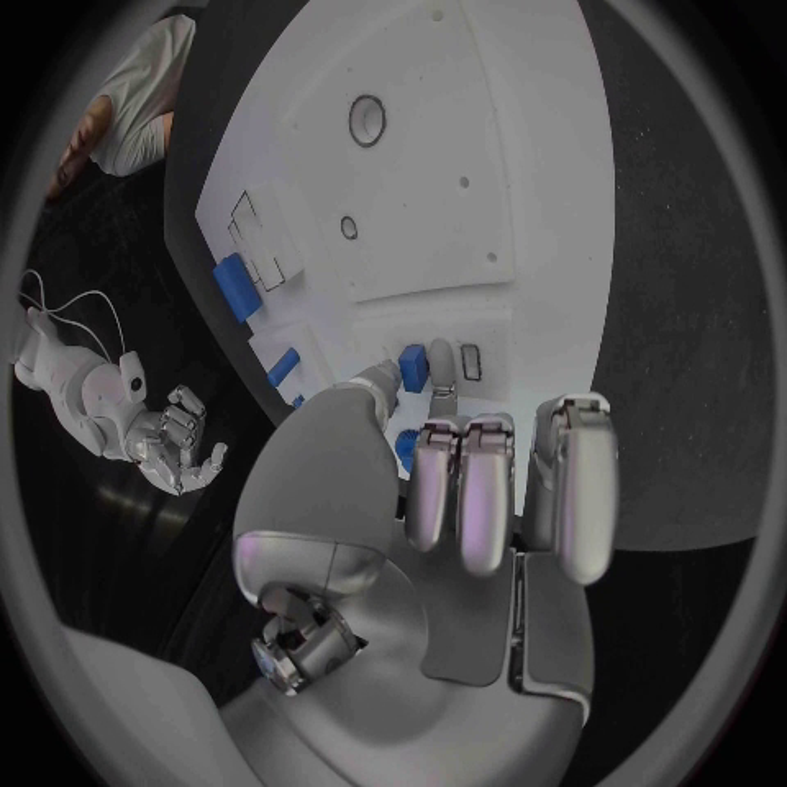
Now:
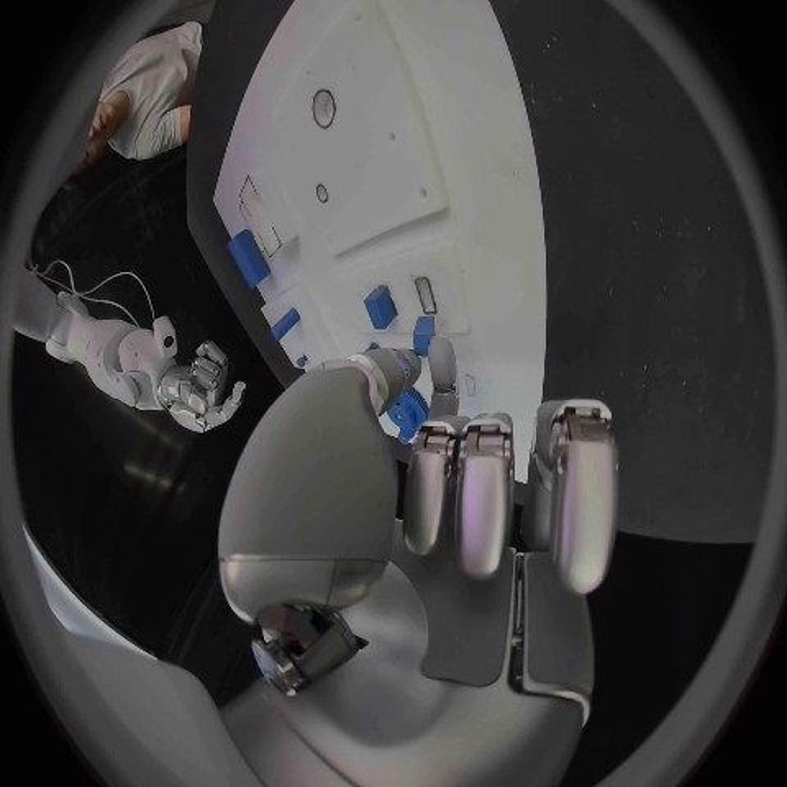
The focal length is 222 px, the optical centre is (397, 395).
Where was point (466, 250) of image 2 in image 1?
[523, 322]
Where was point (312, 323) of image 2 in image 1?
[315, 368]
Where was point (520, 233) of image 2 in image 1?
[582, 316]
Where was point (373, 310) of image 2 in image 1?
[408, 372]
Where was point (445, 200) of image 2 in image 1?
[513, 270]
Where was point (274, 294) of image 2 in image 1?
[265, 327]
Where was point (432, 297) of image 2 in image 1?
[478, 365]
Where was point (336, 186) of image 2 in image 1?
[372, 223]
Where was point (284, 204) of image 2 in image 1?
[289, 230]
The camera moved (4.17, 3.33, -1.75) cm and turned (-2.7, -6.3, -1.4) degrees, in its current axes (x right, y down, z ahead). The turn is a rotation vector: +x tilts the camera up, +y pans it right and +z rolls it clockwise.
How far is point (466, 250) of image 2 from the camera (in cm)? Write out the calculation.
Match in image 1: (523, 322)
Lens distortion: too large to triangulate
Estimated depth ≈ 11.7 cm
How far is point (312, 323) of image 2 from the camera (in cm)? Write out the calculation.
Match in image 1: (315, 368)
Lens distortion: too large to triangulate
Estimated depth ≈ 24.7 cm
